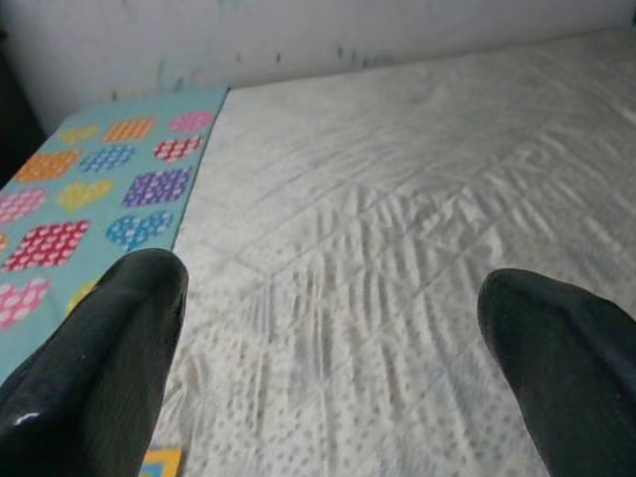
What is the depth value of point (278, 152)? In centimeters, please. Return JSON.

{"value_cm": 106.5}

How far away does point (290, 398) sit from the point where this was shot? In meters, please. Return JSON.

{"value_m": 0.536}

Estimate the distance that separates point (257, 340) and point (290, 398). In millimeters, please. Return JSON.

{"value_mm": 105}

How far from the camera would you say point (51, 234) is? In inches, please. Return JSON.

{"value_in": 35.2}

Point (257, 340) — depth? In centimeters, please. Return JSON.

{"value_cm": 61.6}

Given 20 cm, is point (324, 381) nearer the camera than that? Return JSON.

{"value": false}

